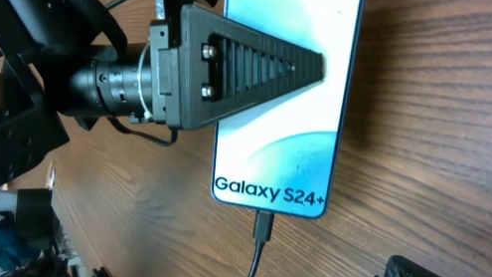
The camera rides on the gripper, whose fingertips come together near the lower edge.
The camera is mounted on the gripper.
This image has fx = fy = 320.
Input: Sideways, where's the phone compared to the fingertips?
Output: 2.9 cm right
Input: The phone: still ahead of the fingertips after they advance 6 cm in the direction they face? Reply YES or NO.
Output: YES
